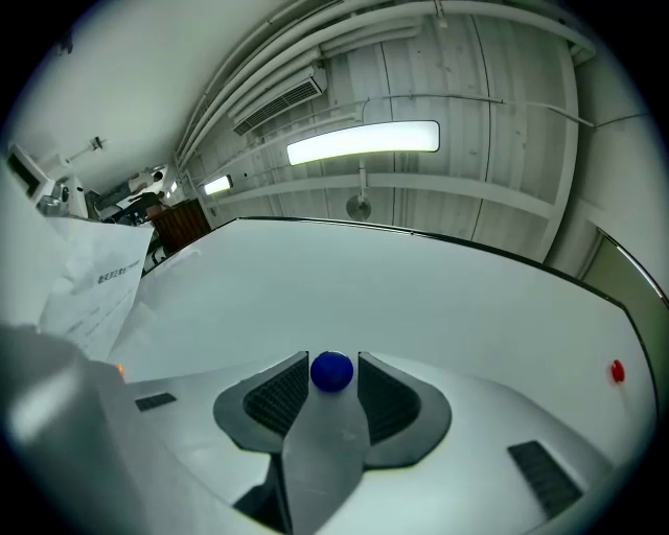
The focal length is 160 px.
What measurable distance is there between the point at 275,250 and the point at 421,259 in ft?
0.808

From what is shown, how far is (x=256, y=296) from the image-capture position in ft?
0.611

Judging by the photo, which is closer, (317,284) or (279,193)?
(317,284)

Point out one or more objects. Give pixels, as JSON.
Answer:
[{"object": "small blue ball magnet", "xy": [332, 373]}]

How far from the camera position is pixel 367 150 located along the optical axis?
2.940 feet

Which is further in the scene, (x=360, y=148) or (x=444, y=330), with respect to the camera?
(x=360, y=148)

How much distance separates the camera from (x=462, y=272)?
17.4 centimetres

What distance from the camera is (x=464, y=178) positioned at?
81.6 cm

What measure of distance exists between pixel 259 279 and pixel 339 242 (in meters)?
0.143

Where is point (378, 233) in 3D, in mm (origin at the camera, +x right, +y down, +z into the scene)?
(86, -70, 286)

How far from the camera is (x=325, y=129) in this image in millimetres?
1085

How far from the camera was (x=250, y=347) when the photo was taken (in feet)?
0.423

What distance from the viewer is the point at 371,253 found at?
9.24 inches

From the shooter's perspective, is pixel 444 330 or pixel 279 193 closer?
pixel 444 330

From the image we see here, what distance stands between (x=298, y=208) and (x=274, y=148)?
30.72 inches

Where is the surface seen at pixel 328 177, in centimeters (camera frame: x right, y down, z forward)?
(-4.0, -83.9, 129.3)

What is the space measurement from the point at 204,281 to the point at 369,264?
10.88 inches

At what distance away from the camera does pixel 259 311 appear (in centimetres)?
16.5
